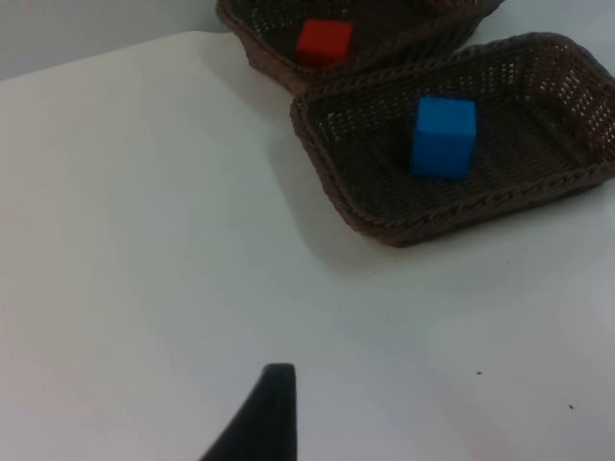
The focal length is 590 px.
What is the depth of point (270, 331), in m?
0.459
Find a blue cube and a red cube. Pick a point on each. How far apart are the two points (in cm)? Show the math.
Blue cube: pixel (445, 136), depth ≈ 50.3 cm
Red cube: pixel (325, 41), depth ≈ 59.4 cm
Offset across the image ≈ 15.0 cm
Depth offset = 59.4 − 50.3 = 9.1 cm
Straight-line distance = √(offset across the image² + depth offset²) = √(15.0² + 9.1²) = 17.5 cm
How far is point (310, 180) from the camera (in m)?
0.566
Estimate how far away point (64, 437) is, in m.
0.411
